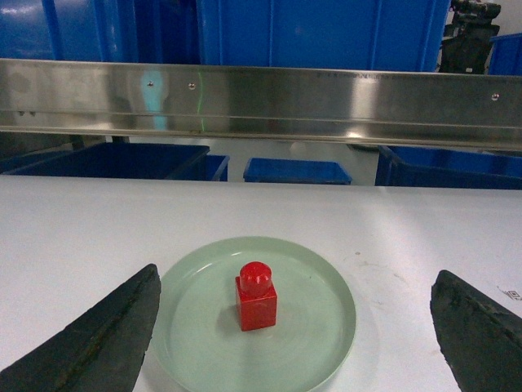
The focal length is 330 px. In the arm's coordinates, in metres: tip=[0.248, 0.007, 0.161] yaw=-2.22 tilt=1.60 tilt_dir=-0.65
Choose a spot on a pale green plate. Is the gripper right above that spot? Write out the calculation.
Pale green plate: pixel (326, 326)
Where the gripper would land: below the picture
Error right in the picture ≈ 0.047 m
Error up in the picture ≈ 0.130 m
Picture right, in the arm's axes = (cos(yaw), sin(yaw)) = (cos(-2.22), sin(-2.22)) = (-0.605, -0.797)
Picture up, in the arm's axes = (-sin(yaw), cos(yaw)) = (0.797, -0.605)
Move = error right × picture right + error up × picture up = 0.047 × (-0.605, -0.797) + 0.130 × (0.797, -0.605) = (0.075, -0.116) m
Goal = tip + move = (0.248, 0.007) + (0.075, -0.116) = (0.323, -0.109) m
Distance to move = √(0.075² + (-0.116)²) = 0.138 m
Lined up (within 0.02 m)? 0.138 ≥ 0.02, so no
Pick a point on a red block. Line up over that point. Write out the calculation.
Red block: pixel (256, 296)
Where the gripper would land: below the picture
Error right in the picture ≈ -0.017 m
Error up in the picture ≈ 0.124 m
Picture right, in the arm's axes = (cos(yaw), sin(yaw)) = (cos(-2.22), sin(-2.22)) = (-0.605, -0.797)
Picture up, in the arm's axes = (-sin(yaw), cos(yaw)) = (0.797, -0.605)
Move = error right × picture right + error up × picture up = -0.017 × (-0.605, -0.797) + 0.124 × (0.797, -0.605) = (0.109, -0.061) m
Goal = tip + move = (0.248, 0.007) + (0.109, -0.061) = (0.357, -0.054) m
Distance to move = √(0.109² + (-0.061)²) = 0.125 m
Already lined up (within 0.02 m)? 0.125 ≥ 0.02, so no
